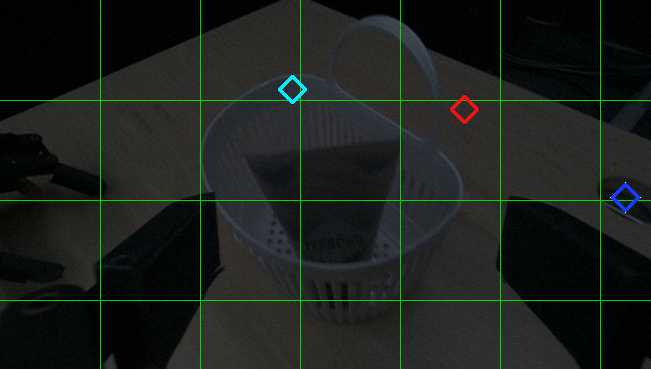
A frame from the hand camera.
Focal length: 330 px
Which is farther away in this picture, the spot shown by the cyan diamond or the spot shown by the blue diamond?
The spot shown by the blue diamond.
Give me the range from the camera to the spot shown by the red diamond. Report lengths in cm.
35.9 centimeters.
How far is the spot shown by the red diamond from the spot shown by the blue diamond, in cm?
16.2 centimeters.
